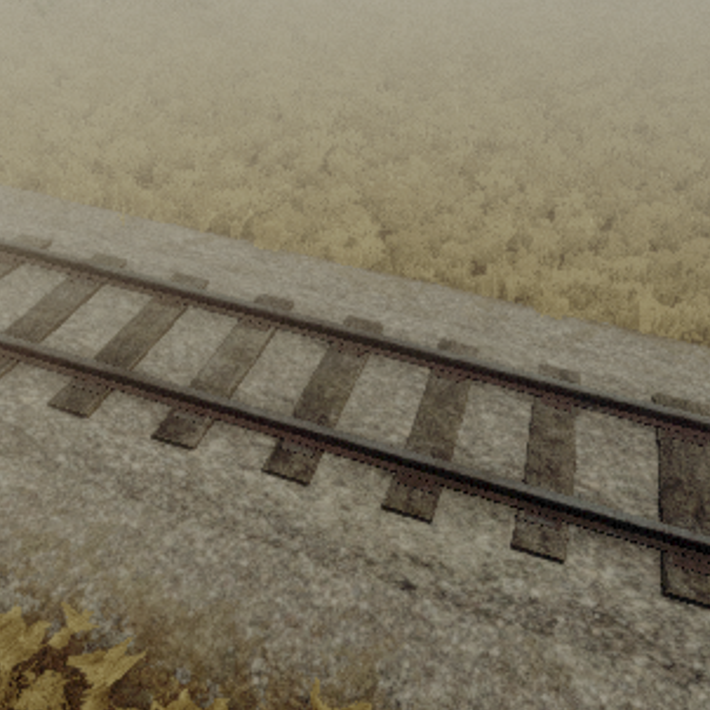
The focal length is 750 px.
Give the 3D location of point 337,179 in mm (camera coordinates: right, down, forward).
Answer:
(-311, -2974, 12406)

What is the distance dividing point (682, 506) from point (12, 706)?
547cm

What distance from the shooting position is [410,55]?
59.1 ft

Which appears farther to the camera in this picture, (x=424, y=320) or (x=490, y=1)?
(x=490, y=1)

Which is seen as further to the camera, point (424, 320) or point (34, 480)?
point (424, 320)

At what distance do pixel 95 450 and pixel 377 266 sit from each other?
16.9 feet

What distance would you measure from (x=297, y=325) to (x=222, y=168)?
500cm

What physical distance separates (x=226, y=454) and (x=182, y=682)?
6.26ft

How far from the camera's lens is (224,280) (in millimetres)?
8939

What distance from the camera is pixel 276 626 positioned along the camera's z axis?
5.71 meters

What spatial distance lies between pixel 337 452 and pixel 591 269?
226 inches

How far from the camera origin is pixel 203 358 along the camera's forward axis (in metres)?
7.78

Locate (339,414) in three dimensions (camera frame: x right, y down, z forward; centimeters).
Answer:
(-16, 54, 725)

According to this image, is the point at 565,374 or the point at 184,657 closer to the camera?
the point at 184,657

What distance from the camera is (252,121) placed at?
13630 millimetres

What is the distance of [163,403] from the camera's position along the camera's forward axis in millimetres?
7104

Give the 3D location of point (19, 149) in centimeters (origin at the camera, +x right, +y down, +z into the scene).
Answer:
(-541, -334, 1171)

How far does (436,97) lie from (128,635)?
40.8ft

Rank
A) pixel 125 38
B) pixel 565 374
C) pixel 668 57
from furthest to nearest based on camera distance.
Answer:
pixel 668 57 > pixel 125 38 > pixel 565 374

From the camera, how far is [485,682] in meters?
5.54

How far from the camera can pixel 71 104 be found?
13.7 metres

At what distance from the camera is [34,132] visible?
40.0ft

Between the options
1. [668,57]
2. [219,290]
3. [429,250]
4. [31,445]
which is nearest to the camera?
[31,445]
